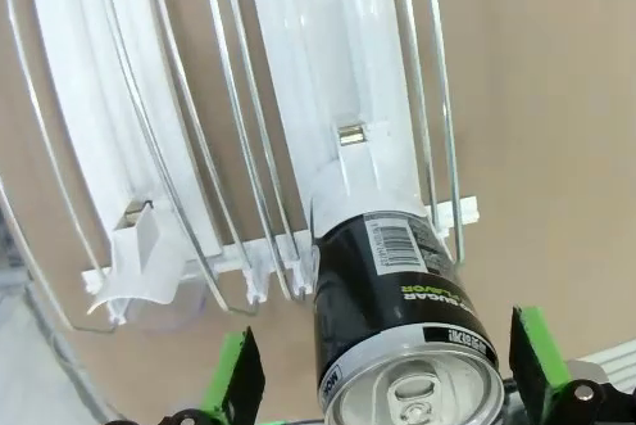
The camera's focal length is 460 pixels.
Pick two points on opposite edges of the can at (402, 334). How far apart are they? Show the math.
Real span ≈ 5.0 cm
Endpoints: (317, 351), (478, 319)
Span in pixels = √((478 - 317)² + (351 - 319)²) = 164 px
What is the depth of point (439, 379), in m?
0.123
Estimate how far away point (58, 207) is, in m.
0.236
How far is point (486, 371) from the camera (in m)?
0.124
